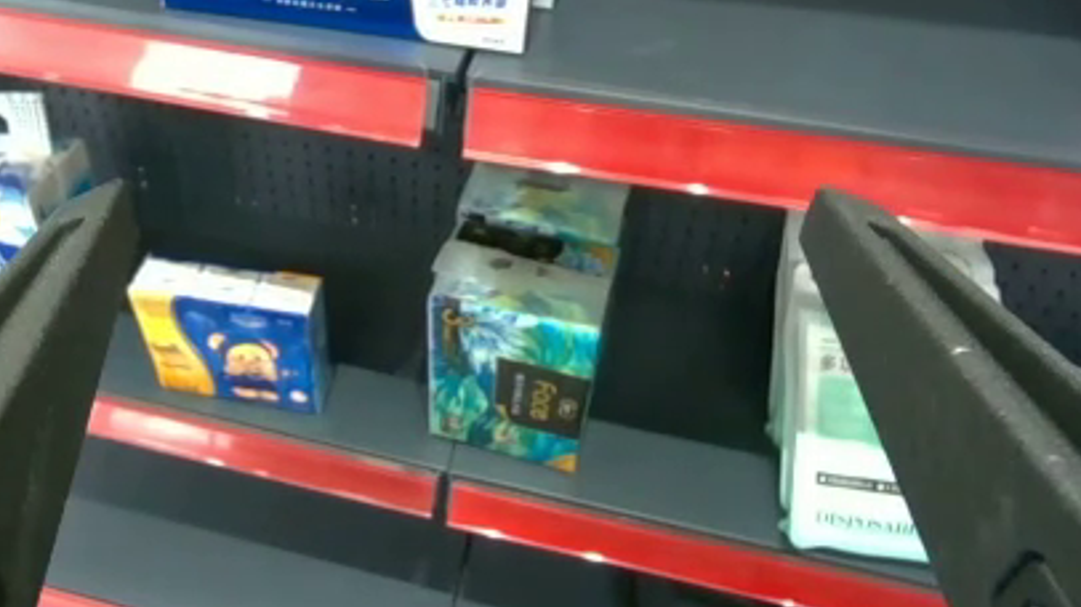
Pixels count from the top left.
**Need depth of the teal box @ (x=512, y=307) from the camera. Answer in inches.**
25.5 inches

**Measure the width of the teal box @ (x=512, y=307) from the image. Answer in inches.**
5.1 inches

